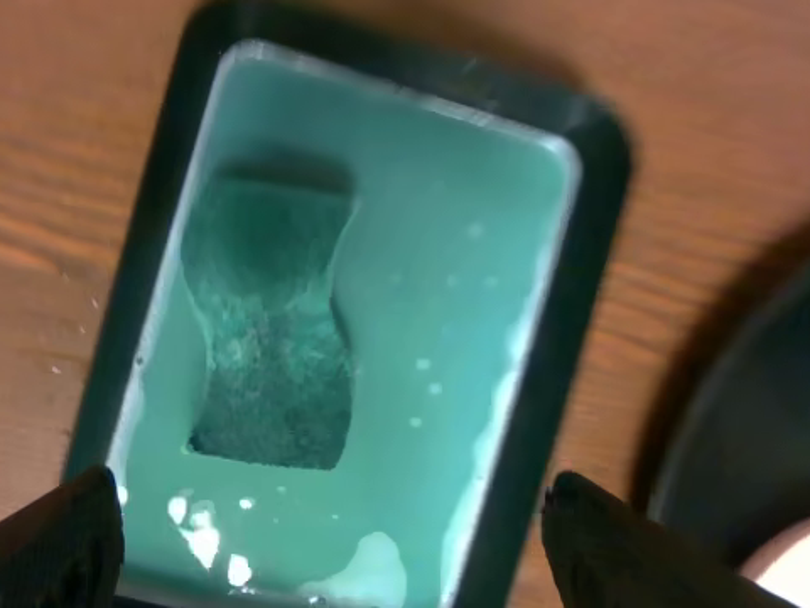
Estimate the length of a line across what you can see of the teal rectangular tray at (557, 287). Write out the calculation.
Physical size ≈ 20.0 cm
Edges: (116, 281), (561, 418)
Apparent size = √((561 − 116)² + (418 − 281)²) = 466 px
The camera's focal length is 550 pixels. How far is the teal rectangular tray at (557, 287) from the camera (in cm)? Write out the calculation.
Depth = focal length × physical size ÷ apparent size = 550 × 20.0 ÷ 466 = 23.6 cm
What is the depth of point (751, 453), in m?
0.267
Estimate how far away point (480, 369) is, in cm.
25.4
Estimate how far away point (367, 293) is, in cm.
25.0
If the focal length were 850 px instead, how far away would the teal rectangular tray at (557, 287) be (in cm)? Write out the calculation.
Depth = focal length × physical size ÷ apparent size = 850 × 20.0 ÷ 466 = 36.5 cm
